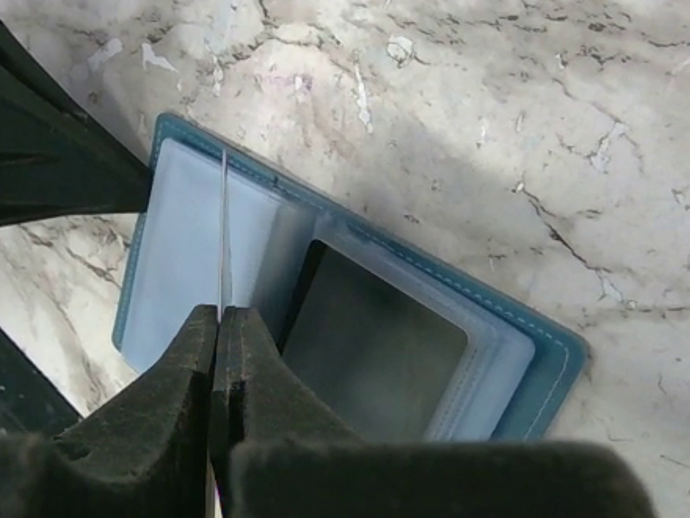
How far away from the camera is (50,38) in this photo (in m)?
0.264

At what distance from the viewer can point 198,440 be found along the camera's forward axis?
75 mm

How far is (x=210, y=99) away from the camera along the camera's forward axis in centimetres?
22.5

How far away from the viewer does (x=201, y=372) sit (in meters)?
0.099

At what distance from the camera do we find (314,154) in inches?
8.18

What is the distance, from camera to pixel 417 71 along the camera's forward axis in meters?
0.184

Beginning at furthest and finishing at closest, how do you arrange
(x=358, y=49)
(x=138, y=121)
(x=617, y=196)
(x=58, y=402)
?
(x=58, y=402), (x=138, y=121), (x=358, y=49), (x=617, y=196)

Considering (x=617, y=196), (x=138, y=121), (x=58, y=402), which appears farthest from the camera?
(x=58, y=402)

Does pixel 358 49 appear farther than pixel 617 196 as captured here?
Yes

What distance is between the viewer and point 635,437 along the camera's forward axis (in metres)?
0.176

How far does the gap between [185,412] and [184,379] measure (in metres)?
0.012

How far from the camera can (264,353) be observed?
0.109 m

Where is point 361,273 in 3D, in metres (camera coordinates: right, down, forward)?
(0.004, 0.004, 0.191)

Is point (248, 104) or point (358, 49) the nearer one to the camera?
point (358, 49)

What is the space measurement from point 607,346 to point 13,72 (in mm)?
192

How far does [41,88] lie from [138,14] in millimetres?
46

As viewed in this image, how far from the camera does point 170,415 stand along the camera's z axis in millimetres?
83

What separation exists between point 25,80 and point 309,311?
0.119 m

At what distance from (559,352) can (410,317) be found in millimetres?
37

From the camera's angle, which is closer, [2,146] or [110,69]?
[2,146]

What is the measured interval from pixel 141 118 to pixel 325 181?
84 millimetres

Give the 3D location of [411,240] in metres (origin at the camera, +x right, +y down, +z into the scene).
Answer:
(0.018, -0.005, 0.197)

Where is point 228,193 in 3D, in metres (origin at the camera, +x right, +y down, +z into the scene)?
(-0.038, -0.021, 0.215)
